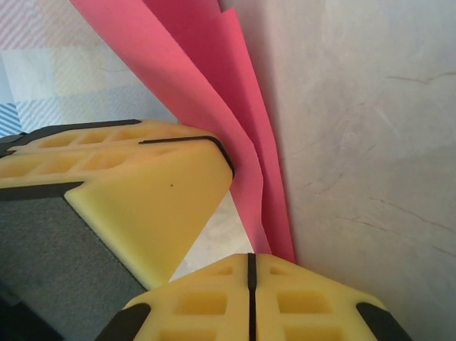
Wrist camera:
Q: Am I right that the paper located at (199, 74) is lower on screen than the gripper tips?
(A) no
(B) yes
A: (A)
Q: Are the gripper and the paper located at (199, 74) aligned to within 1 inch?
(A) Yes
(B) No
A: (B)
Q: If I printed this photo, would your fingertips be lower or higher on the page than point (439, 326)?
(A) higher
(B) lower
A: (A)
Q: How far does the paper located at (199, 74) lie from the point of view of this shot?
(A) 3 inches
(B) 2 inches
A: (A)
